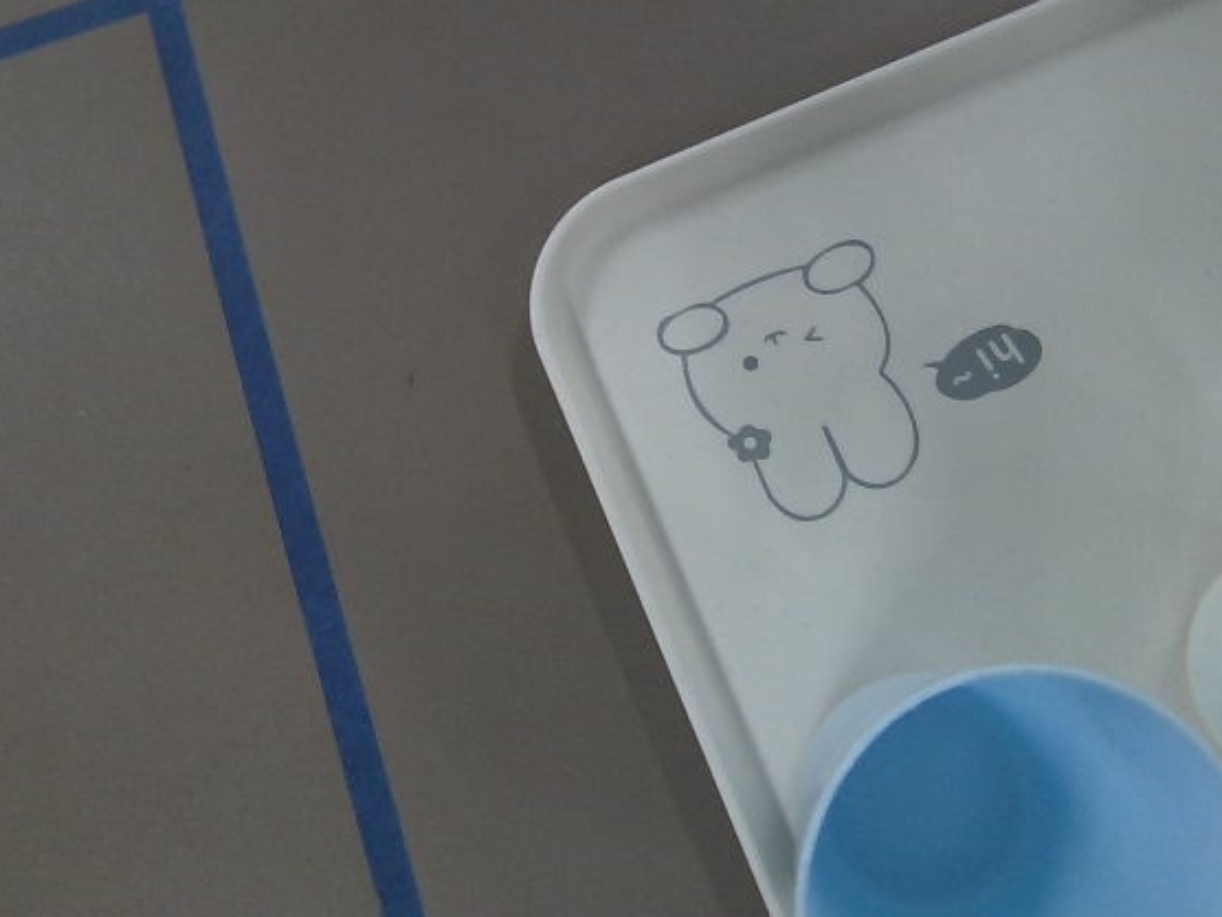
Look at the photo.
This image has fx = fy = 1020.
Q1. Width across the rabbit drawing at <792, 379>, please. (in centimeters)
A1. 4.9cm

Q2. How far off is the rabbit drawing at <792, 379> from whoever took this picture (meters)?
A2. 0.262m

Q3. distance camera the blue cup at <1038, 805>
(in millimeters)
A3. 235mm

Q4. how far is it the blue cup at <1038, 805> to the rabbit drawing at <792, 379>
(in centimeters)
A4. 11.5cm

